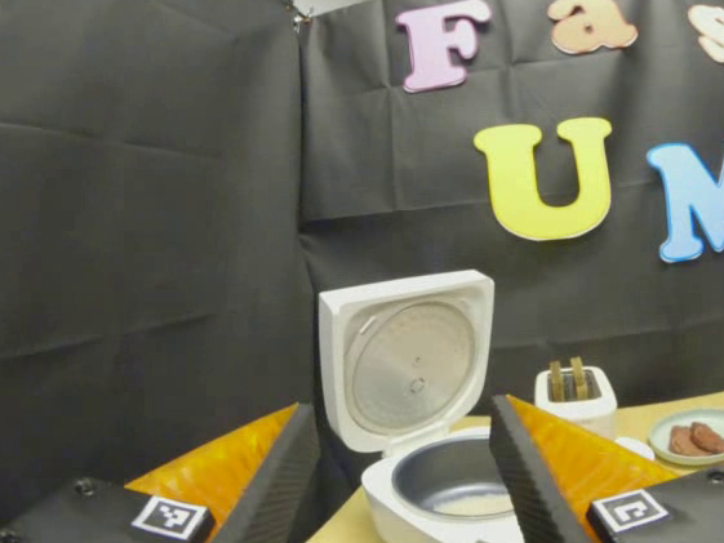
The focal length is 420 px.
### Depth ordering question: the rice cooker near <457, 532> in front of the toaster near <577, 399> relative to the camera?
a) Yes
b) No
a) Yes

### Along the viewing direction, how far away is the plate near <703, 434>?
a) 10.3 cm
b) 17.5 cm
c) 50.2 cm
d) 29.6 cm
c) 50.2 cm

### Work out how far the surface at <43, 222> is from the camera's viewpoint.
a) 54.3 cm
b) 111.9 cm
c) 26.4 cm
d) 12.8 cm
a) 54.3 cm

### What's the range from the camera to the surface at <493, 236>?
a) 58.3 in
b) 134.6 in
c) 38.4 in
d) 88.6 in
c) 38.4 in

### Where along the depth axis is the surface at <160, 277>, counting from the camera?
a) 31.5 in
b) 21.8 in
a) 31.5 in

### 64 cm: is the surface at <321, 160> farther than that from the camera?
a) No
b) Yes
b) Yes

